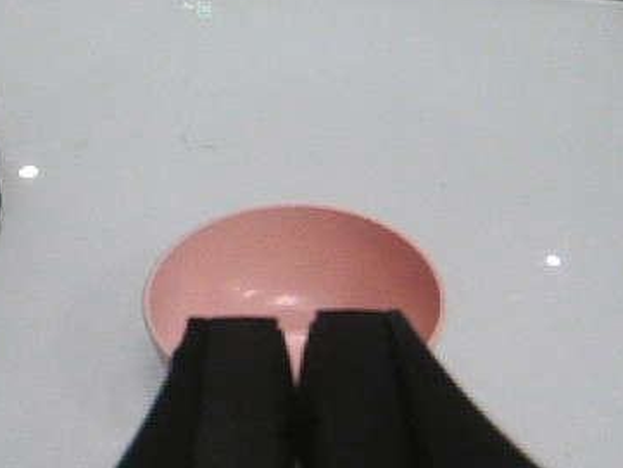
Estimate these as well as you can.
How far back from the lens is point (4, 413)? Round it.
Approx. 0.40 m.
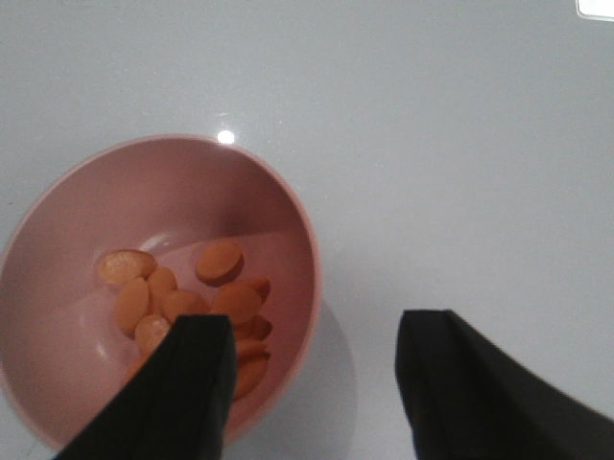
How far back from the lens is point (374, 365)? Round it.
Approx. 0.23 m.
